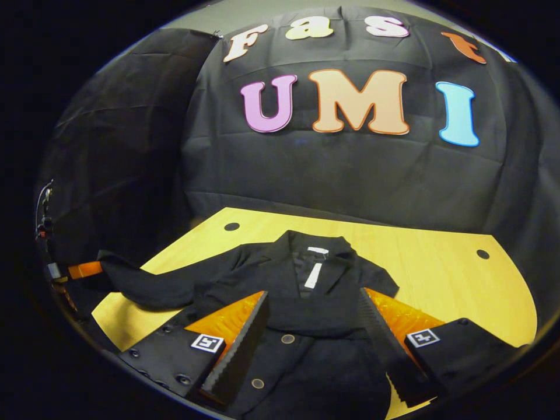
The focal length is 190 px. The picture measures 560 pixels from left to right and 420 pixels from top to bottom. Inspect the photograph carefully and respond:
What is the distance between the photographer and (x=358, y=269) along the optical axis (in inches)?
14.56

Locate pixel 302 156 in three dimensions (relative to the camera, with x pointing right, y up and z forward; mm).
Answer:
(85, 246, 745)

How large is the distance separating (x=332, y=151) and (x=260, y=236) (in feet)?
1.435

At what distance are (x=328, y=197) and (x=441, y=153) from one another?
0.487m

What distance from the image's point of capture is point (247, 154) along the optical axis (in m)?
0.861

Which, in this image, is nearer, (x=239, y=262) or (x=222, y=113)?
(x=239, y=262)

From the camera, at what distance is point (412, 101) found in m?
0.444

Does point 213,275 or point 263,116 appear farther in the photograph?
point 263,116

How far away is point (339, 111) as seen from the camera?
0.601 m

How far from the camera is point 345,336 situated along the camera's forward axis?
0.221 meters

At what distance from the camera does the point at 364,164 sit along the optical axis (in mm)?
634

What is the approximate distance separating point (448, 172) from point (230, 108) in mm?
984

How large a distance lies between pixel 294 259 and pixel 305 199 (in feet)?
1.335

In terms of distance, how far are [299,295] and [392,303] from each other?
260mm

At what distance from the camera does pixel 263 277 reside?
1.275 ft

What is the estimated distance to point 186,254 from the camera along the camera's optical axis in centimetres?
50.8

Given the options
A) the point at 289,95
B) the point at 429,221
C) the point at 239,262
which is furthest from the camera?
the point at 289,95

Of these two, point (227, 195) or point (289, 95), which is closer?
point (289, 95)

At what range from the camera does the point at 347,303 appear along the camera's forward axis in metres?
0.275

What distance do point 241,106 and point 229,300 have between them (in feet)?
2.878

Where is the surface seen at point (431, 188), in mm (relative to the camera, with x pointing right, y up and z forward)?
(528, 104, 521)

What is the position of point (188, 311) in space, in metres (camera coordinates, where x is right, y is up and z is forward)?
(-0.185, -0.210, 0.286)

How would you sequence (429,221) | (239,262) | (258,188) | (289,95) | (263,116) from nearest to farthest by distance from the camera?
(239,262)
(429,221)
(289,95)
(263,116)
(258,188)
